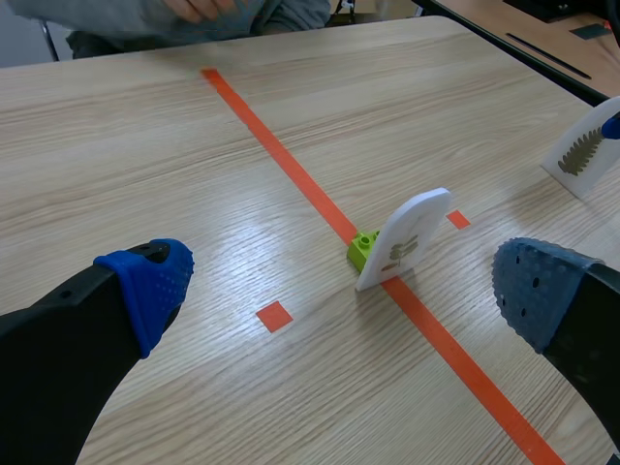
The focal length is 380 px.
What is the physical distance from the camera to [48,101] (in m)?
0.379

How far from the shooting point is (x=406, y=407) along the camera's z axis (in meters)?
0.256

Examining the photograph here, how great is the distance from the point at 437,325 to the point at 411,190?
15.4 cm

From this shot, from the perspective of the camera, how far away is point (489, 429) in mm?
256

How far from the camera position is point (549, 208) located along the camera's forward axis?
1.374ft

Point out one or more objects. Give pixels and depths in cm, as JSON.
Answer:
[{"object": "green brick", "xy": [362, 249], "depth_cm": 30.6}, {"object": "card", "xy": [404, 237], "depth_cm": 27.7}]

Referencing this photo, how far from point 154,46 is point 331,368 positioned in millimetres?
499

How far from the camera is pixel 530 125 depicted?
1.720 feet

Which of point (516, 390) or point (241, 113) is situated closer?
point (516, 390)

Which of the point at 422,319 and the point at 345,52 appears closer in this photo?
the point at 422,319

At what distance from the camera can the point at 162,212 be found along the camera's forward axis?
319mm

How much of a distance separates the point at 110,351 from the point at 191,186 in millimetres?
281

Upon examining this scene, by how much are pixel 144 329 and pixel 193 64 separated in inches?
18.14

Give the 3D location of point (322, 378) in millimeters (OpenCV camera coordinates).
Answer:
(6, 94, 258)

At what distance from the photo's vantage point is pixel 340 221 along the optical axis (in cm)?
34.9

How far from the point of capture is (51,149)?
34.1cm

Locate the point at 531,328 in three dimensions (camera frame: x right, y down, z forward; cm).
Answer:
(5.8, 2.4, 10.1)

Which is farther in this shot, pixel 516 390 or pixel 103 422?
pixel 516 390
